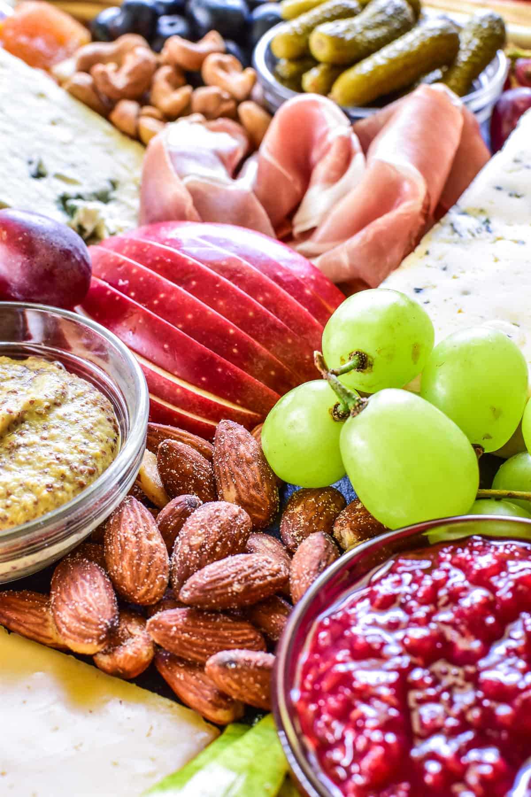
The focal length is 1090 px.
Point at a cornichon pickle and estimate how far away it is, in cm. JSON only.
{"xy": [399, 63], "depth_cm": 33.7}
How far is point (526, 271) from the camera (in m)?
0.277
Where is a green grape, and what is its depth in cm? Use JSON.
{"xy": [408, 461], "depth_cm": 21.4}
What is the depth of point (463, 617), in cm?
19.7
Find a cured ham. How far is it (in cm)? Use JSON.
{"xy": [323, 178], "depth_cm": 31.9}
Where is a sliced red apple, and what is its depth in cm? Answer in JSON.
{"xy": [221, 299], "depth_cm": 26.7}
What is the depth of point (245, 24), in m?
0.398
